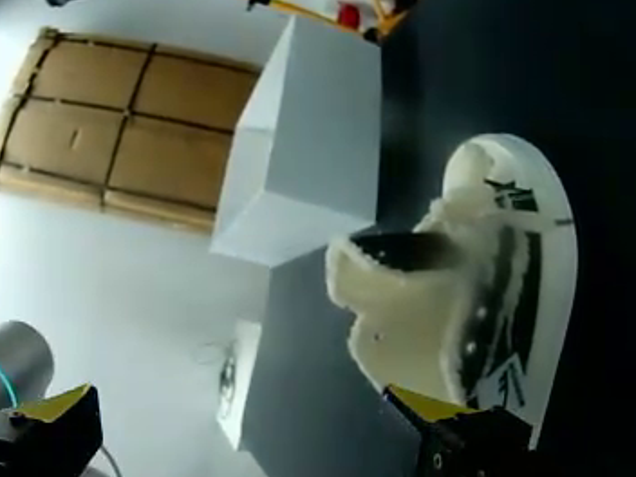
As far as I can tell, point (342, 434) is 0.386 meters from the camera.
From the lens, point (391, 212) is about 0.427 meters away.
Going straight from the white box seen at (293, 156) to point (192, 355) covers 1.248 meters.
Between the shoe seen at (476, 289) and the white box seen at (293, 156), the object deeper in the scene is the white box.
The range from the camera to point (407, 35) is 0.464 meters.
Comparing point (358, 376) with point (550, 111), the object at greater depth is point (358, 376).
Point (120, 192) has a depth from the camera of 1.331 meters.
As the crow flies, the shoe seen at (476, 289) to point (120, 192) is 1.442 meters.
